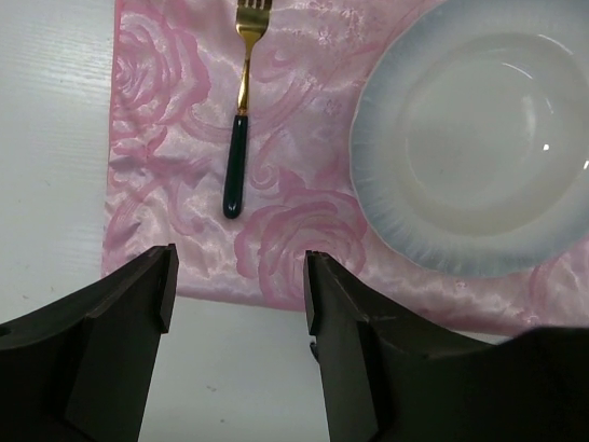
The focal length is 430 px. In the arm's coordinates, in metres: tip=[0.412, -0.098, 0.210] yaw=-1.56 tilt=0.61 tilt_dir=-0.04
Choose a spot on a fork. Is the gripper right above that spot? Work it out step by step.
Fork: at (252, 12)
Going straight down, the gripper lands at: (240, 168)
Error right in the image: about 0.010 m
Error up in the image: about 0.111 m
Image right, in the arm's axes = (cos(yaw), sin(yaw)) = (cos(-1.56), sin(-1.56)) = (0.011, -1.000)
Image up, in the arm's axes = (-sin(yaw), cos(yaw)) = (1.000, 0.011)
Move = error right * image right + error up * image up = 0.010 * (0.011, -1.000) + 0.111 * (1.000, 0.011) = (0.111, -0.009) m
Target = tip + move = (0.412, -0.098) + (0.111, -0.009) = (0.523, -0.107) m
Distance to move = sqrt(0.111^2 + (-0.009)^2) = 0.111 m
Lined up (within 0.02 m)? 0.111 >= 0.02, so no
